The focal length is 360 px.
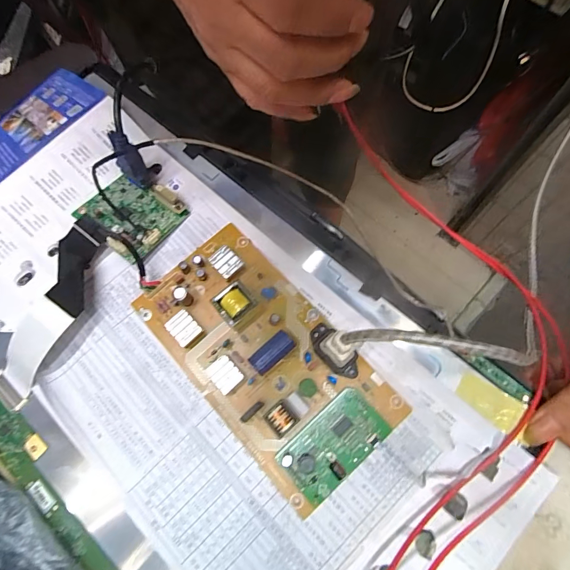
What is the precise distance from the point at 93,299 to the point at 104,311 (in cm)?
1.5

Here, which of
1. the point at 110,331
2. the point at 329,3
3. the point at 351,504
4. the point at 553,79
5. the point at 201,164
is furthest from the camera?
the point at 553,79

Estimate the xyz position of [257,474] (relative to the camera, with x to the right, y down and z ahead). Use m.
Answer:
(-0.021, 0.141, 0.266)

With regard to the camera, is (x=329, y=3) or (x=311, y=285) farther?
(x=311, y=285)

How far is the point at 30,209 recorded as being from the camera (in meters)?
0.330

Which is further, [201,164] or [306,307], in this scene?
[201,164]

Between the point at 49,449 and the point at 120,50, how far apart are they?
51.4cm

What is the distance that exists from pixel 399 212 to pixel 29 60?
1.313 m

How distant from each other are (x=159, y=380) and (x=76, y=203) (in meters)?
0.187

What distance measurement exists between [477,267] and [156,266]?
3.886 feet

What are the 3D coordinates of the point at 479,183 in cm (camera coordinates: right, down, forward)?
(60.0, -31.2, 115.3)

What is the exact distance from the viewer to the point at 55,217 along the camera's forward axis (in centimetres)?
33.1

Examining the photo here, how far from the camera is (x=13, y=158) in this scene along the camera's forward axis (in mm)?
352

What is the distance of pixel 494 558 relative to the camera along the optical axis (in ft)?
0.796

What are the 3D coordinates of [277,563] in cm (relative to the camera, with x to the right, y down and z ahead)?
(-0.6, 19.6, 24.9)

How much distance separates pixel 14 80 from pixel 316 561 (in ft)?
4.817

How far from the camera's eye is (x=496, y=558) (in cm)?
24.3

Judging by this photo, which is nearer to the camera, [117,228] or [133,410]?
[133,410]

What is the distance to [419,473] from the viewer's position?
0.847ft

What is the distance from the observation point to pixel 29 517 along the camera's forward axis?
25.1 cm

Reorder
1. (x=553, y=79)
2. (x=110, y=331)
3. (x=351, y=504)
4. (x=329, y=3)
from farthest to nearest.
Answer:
1. (x=553, y=79)
2. (x=110, y=331)
3. (x=351, y=504)
4. (x=329, y=3)

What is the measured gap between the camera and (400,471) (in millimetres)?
261

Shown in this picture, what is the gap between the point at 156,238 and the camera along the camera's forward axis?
12.37 inches
